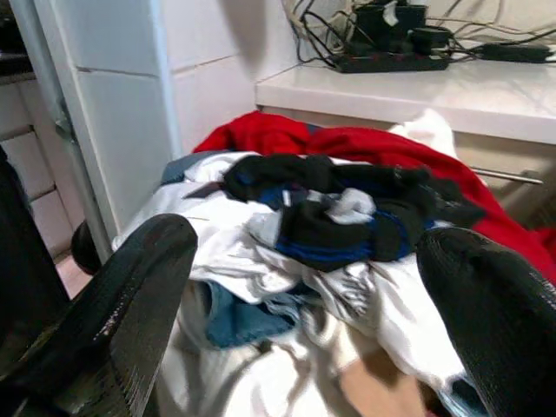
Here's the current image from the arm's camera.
**Along the viewing direction, how far away is the surface at x=399, y=312? (Unit: mm) No need to be exact. Leave out the unit.**
230

**Could you tell me how far apart the surface at x=288, y=200 and the red cloth at x=365, y=143 really are? (Unit: mm) No need to be exact. Leave out the unit.**
112

**In this picture, how far from the camera is the red cloth at x=365, y=143? (Unit: mm) No need to be exact. Leave out the unit.**
390

**What's the distance to the black power strip at x=391, y=61 from the camera position? (Unit: mm) No need to be exact. Leave out the unit.**
714

